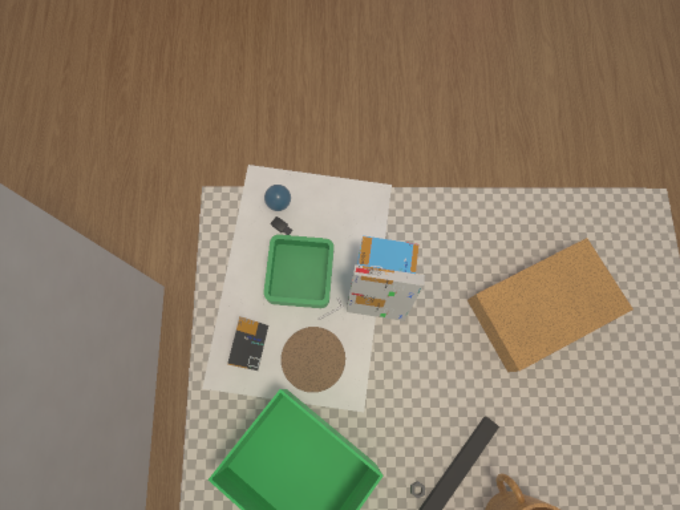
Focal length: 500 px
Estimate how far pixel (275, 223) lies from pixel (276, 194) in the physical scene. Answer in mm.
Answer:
52 mm
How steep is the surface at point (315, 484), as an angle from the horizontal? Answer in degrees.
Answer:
0 degrees
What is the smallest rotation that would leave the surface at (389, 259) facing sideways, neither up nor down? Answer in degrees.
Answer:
90 degrees
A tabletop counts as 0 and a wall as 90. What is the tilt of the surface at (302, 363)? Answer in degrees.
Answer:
0 degrees
